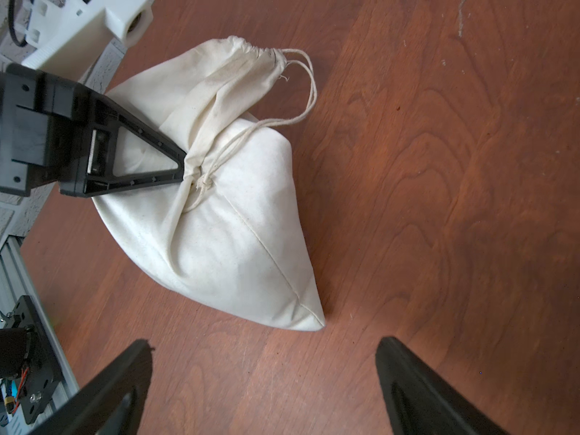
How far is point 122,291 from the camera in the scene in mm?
307

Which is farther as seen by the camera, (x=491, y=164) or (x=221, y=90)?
(x=491, y=164)

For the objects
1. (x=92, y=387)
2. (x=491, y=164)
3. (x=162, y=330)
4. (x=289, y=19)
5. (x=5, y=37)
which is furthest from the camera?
(x=5, y=37)

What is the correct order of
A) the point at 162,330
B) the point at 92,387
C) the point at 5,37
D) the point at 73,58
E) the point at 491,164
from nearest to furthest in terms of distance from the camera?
1. the point at 92,387
2. the point at 73,58
3. the point at 491,164
4. the point at 162,330
5. the point at 5,37

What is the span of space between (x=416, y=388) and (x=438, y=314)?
0.393 feet

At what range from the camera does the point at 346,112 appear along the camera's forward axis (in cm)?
25.5

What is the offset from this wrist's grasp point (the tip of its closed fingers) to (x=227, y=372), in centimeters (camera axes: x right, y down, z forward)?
(-5.1, 8.5, 12.9)

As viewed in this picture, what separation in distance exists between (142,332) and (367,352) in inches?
9.83

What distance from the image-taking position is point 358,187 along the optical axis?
0.748 ft

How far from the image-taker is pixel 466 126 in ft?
0.686

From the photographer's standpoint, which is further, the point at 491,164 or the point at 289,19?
the point at 289,19

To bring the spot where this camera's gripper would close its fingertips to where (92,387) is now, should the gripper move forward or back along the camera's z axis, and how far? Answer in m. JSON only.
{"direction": "back", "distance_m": 0.036}

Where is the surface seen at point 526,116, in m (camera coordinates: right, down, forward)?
(0.172, -0.069, 0.196)

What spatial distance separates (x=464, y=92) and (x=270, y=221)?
193mm

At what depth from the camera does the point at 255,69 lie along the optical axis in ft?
0.617

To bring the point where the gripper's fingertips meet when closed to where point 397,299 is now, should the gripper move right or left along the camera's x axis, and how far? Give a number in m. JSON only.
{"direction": "right", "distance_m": 0.088}

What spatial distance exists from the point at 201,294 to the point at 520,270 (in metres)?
0.211

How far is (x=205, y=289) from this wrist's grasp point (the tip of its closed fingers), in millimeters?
86

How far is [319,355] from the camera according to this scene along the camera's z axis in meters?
0.201

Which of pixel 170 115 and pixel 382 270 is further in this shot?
pixel 382 270

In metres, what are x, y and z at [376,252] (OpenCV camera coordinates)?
(0.069, 0.026, 0.207)

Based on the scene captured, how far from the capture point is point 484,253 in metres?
0.182

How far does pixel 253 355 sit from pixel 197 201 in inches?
5.52

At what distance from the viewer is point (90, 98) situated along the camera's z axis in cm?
14.0

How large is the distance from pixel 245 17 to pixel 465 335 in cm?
44.9

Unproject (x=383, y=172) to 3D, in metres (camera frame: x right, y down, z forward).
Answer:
(0.080, -0.037, 0.224)

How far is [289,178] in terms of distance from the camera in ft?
0.579
